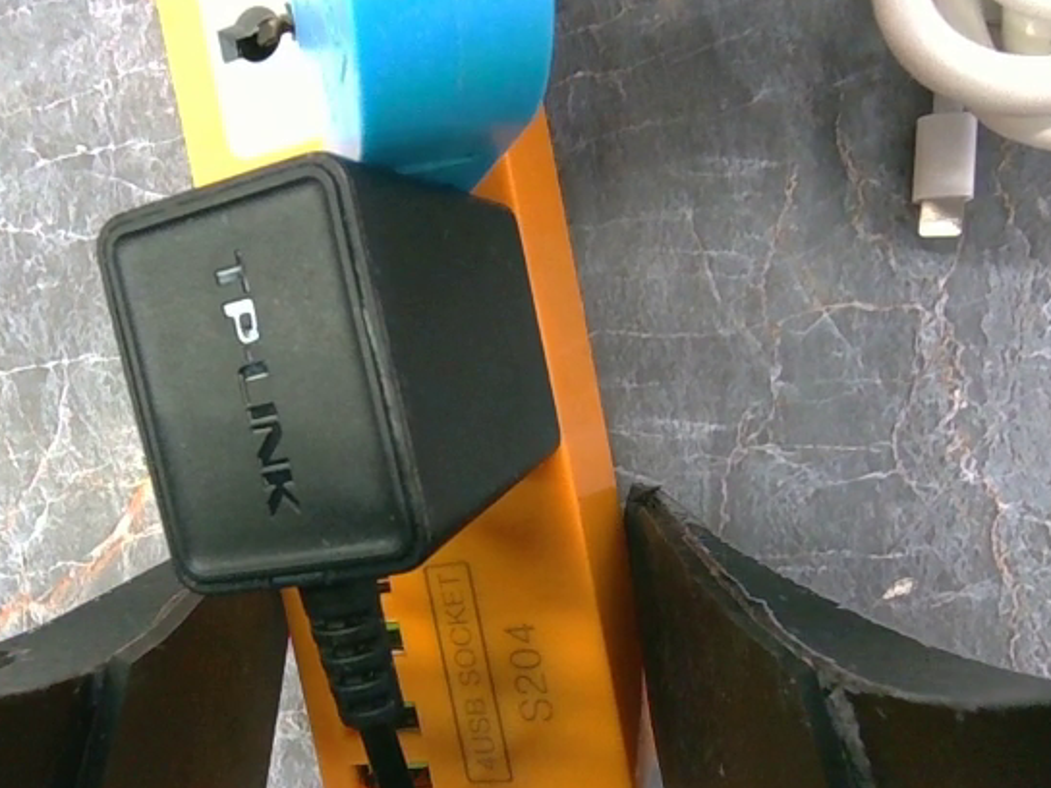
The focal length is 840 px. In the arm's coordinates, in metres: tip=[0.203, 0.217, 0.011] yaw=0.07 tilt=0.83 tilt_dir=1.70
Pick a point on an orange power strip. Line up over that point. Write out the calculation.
Orange power strip: at (520, 669)
Where the gripper would land: (464, 504)
Gap right in the picture ≈ 0.010 m
Gap up in the picture ≈ -0.018 m
Picture right, in the arm's axes = (cos(yaw), sin(yaw)) = (cos(0.07), sin(0.07)) = (0.998, 0.070)
Picture up, in the arm's axes = (-sin(yaw), cos(yaw)) = (-0.070, 0.998)
Move = gap right · picture right + gap up · picture up = 0.010 · (0.998, 0.070) + (-0.018) · (-0.070, 0.998) = (0.011, -0.017) m
Target = tip + move = (0.203, 0.217) + (0.011, -0.017) = (0.214, 0.200) m
Length of the move = √(0.011² + (-0.017)²) = 0.02025 m
Lined up already (within 0.02 m)? 0.02025 ≥ 0.02, so no
